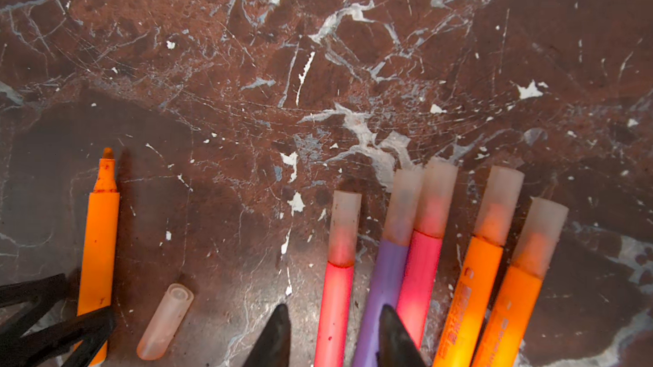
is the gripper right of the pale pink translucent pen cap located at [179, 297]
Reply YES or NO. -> YES
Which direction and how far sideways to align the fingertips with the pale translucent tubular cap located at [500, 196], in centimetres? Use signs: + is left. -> -8.7
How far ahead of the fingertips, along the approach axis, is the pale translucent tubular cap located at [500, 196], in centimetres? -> 6.2
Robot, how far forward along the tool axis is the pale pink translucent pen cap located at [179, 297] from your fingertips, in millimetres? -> 57
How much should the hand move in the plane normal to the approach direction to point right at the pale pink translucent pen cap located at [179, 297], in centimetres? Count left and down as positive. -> 8.4, 6.2
